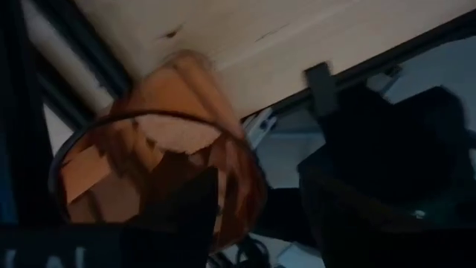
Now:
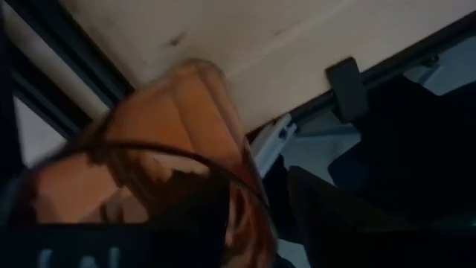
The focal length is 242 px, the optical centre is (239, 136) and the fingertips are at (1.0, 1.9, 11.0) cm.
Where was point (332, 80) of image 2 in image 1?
[310, 80]
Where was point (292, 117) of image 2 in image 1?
[273, 111]
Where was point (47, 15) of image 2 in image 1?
out of view
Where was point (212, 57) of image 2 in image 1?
[204, 51]
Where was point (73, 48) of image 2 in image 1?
[74, 30]
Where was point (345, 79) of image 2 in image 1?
[321, 79]
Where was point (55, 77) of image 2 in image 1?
[53, 56]
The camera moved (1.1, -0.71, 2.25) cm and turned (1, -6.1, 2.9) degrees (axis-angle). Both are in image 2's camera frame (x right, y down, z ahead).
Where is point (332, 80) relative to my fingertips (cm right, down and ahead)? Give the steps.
In image 1: (310, 80)
Lens distortion: small
Corrected for the turn = (310, 80) rotated by (-1, 6.1, -2.9) degrees = (336, 78)
Disparity in x = 336 − 332 = 4 px, too small to triangulate
Estimated depth ≈ 20.8 cm
Right of the camera = (x − centre x) × depth / focal length = (332 − 239) × 20.8 / 242 = 8.0 cm
Down from the camera = (y − centre y) × depth / focal length = (80 − 136) × 20.8 / 242 = -4.8 cm
Offset = (right, down, depth) − fingertips = (8.0, -4.8, 20.8) − (1.0, 1.9, 11.0) = (7.0, -6.7, 9.8) cm
Would closing now pinch that exact spot? no
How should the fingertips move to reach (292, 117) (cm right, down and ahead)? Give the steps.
In image 1: (273, 111)
Lens distortion: small
Corrected for the turn = (273, 111) rotated by (-1, 6.1, -2.9) degrees = (298, 112)
Disparity in x = 298 − 292 = 6 px, too small to triangulate
Estimated depth ≈ 23.0 cm
Right of the camera = (x − centre x) × depth / focal length = (292 − 239) × 23.0 / 242 = 5.0 cm
Down from the camera = (y − centre y) × depth / focal length = (117 − 136) × 23.0 / 242 = -1.8 cm
Offset = (right, down, depth) − fingertips = (5.0, -1.8, 23.0) − (1.0, 1.9, 11.0) = (4.0, -3.7, 12.0) cm
Would closing now pinch that exact spot? no
